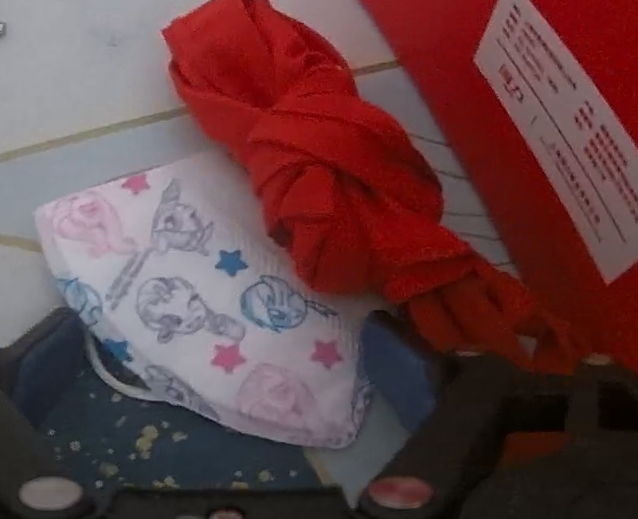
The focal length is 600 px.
Question: Guess how far the point at (467, 422) is from the lens.
[A] 14.0cm [B] 8.1cm [C] 4.7cm
Answer: [B]

Question: I'd like the distance from the camera to the point at (467, 88).
[A] 10.8cm [B] 30.8cm [C] 18.3cm
Answer: [C]

Question: the depth at the point at (213, 417)?
[A] 7.1cm [B] 3.4cm [C] 15.1cm [D] 31.9cm
Answer: [C]

Question: What's the depth to the point at (342, 42)?
[A] 22.3cm [B] 12.0cm
Answer: [A]

